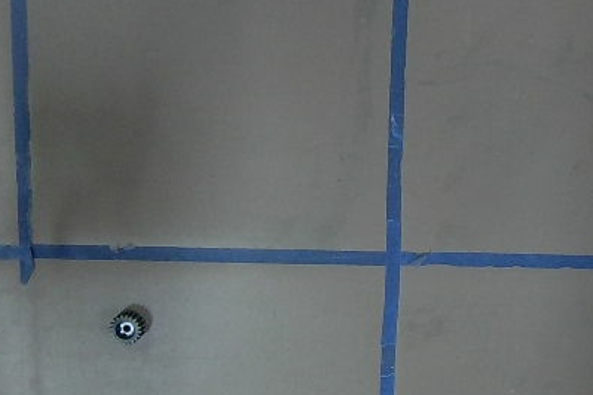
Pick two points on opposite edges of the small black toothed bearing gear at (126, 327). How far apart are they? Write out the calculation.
True span ≈ 2.6 cm
Opposite edges: (117, 338), (145, 309)
Apparent span = sqrt((145 - 117)^2 + (338 - 309)^2) = 40 px
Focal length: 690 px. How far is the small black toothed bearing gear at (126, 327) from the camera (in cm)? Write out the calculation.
Depth = focal length * true span / apparent span = 690 * 2.6 / 40 = 44.9 cm
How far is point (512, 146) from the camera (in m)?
0.47
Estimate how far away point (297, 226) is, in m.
0.47
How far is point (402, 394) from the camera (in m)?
0.49
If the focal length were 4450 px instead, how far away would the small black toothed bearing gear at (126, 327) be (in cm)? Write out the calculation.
Depth = focal length * true span / apparent span = 4450 * 2.6 / 40 = 289.2 cm
